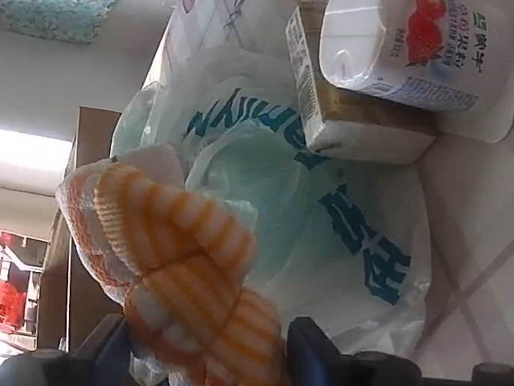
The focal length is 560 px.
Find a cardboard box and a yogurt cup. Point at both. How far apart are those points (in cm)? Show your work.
Cardboard box: at (341, 121), depth ≈ 21.2 cm
Yogurt cup: at (404, 40), depth ≈ 17.4 cm
Offset in the image plane ≈ 2.7 cm
Depth offset = 21.2 - 17.4 = 3.8 cm
Total distance = sqrt(offset in the image plane^2 + depth offset^2) = sqrt(2.7^2 + 3.8^2) = 4.7 cm
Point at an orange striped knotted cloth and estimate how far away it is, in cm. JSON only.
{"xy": [166, 250], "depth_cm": 13.6}
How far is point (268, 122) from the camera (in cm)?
24.6
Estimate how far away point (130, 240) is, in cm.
13.7
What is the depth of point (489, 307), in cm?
18.5
